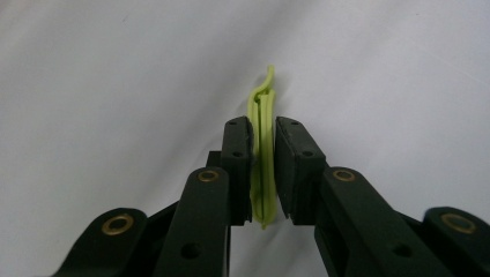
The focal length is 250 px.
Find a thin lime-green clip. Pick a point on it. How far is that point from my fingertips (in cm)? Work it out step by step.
Where the fingertips would meet: pixel (267, 152), depth ≈ 11.2 cm
Thin lime-green clip: pixel (262, 95), depth ≈ 10.6 cm
Forward = object depth − fingertip depth = 10.6 − 11.2 = -0.6 cm
Right of the fingertips ≈ -0.3 cm
Down from the fingertips ≈ -2.5 cm
Straight-line distance = √(forward² + right² + down²) = √((-0.6)² + (-0.3)² + (-2.5)²) = 2.6 cm
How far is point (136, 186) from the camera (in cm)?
11.2
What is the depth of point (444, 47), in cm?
11.2
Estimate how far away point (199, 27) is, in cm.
12.4
